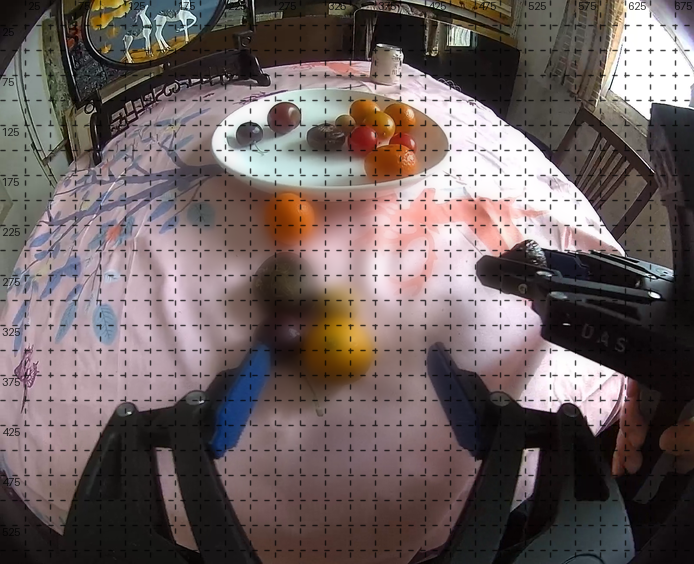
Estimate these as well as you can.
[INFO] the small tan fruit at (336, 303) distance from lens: 14.9 centimeters
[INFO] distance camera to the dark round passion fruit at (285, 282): 15.4 centimeters
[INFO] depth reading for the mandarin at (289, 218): 17.5 centimeters
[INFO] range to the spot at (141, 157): 27.7 centimeters
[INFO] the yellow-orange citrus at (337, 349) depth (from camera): 12.1 centimeters
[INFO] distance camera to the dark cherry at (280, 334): 13.5 centimeters
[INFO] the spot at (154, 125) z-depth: 33.1 centimeters
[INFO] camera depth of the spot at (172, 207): 21.4 centimeters
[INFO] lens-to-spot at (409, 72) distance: 52.6 centimeters
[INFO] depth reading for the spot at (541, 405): 12.5 centimeters
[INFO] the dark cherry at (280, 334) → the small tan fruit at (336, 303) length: 3.6 centimeters
